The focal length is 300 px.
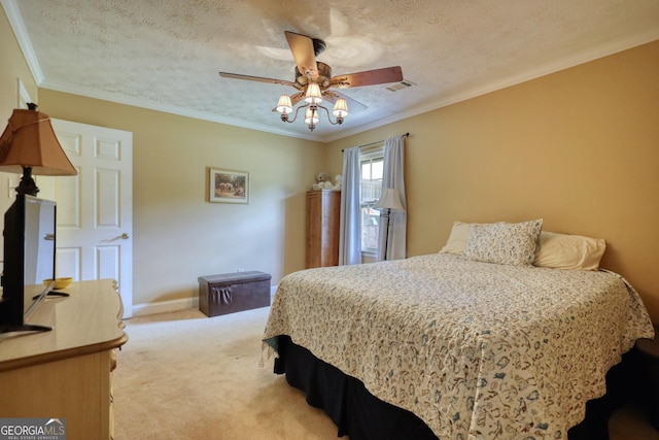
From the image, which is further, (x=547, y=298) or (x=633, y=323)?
(x=633, y=323)

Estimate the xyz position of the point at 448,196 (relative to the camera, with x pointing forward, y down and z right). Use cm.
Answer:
(337, -27, 133)

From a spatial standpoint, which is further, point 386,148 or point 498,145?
point 386,148

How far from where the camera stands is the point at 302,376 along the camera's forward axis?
2002mm

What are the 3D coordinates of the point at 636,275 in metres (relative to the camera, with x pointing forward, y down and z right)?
(2.22, 0.41, 2.27)

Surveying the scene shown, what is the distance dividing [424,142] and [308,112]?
71.2 inches

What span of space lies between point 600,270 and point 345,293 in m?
1.96

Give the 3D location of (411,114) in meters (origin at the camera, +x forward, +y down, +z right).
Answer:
(3.73, -1.30, 1.02)

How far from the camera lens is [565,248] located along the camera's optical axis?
231 centimetres

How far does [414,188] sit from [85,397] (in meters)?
3.42

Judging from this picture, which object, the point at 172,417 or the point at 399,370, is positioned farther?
the point at 172,417

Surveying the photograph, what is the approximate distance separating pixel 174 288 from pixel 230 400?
2267 mm

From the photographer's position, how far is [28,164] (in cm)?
130

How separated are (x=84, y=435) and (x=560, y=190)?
334 cm

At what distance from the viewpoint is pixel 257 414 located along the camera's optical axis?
1819mm

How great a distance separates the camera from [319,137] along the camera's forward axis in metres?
4.99

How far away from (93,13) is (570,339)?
328 cm

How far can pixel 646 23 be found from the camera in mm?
2035

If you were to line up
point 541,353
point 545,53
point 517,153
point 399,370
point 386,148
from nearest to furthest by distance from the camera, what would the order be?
1. point 541,353
2. point 399,370
3. point 545,53
4. point 517,153
5. point 386,148

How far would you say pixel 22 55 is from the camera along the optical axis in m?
2.33

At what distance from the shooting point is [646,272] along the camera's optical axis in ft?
7.16

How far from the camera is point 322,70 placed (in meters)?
2.27

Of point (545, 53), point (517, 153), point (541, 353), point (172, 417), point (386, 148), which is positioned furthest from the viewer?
point (386, 148)
